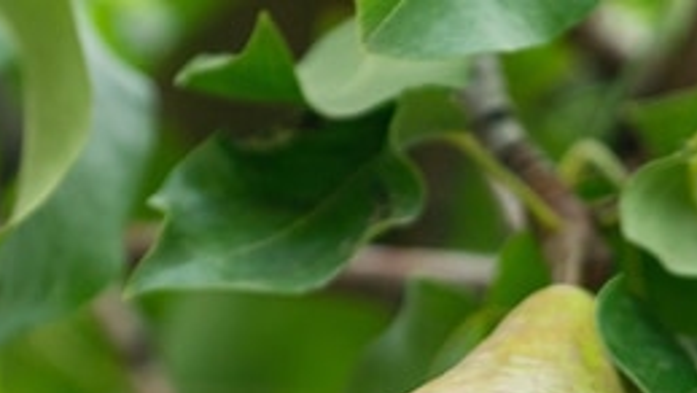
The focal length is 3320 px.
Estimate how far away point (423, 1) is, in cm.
43.6
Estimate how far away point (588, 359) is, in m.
0.45
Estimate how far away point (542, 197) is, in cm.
51.0
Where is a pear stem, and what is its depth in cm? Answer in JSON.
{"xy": [531, 173], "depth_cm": 51.8}
